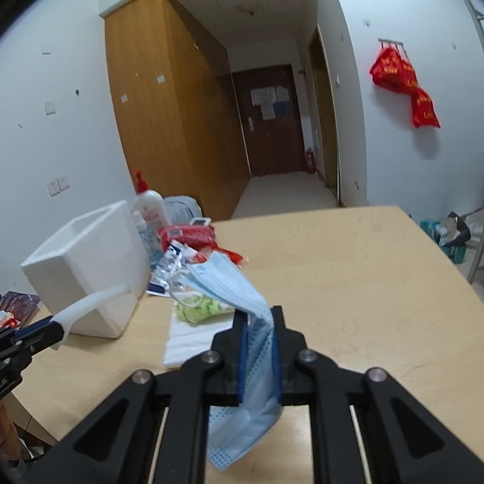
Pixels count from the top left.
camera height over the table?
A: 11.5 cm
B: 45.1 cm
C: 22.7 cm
C
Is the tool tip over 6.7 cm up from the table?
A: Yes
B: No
A
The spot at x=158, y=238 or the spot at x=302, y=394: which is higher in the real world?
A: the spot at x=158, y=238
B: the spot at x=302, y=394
B
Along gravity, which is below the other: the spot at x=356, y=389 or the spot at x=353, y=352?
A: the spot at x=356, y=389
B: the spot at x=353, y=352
B
